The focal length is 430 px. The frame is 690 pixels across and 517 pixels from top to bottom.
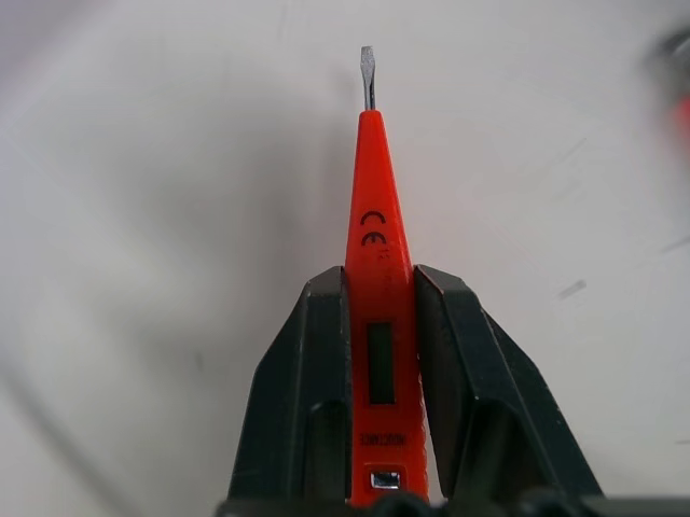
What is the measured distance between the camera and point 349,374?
6.5 centimetres

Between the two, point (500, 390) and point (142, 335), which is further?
point (142, 335)

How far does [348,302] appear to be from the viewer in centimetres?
8.9

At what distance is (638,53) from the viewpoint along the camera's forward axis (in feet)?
0.43

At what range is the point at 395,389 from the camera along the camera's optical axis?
0.09 metres

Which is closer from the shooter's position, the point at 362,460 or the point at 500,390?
the point at 500,390

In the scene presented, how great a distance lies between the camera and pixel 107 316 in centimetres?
12.9

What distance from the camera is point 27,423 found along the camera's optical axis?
12.5 centimetres

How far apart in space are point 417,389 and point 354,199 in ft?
0.14

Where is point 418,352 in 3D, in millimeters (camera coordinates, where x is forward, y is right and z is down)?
(88, 15, 19)

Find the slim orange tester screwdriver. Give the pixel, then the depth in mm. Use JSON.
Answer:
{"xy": [371, 269], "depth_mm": 91}

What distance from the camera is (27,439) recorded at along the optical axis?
124 millimetres

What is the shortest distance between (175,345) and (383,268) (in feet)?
0.23

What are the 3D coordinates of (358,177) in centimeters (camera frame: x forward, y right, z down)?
(10.0, 0.3, -1.9)

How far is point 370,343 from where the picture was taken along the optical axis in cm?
8.7

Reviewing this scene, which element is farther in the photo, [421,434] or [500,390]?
[421,434]

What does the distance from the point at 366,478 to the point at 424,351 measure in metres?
0.03

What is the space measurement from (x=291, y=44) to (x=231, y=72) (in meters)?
0.02
